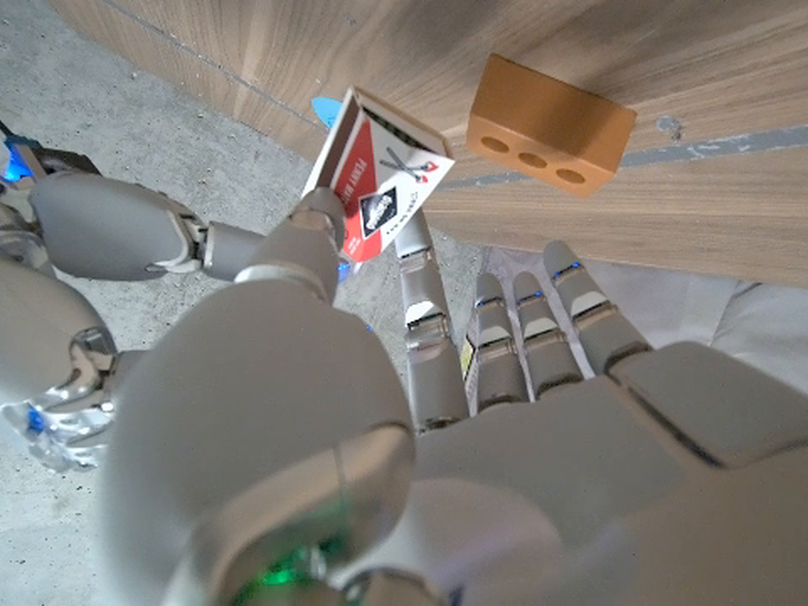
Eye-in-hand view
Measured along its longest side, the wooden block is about ten centimetres.
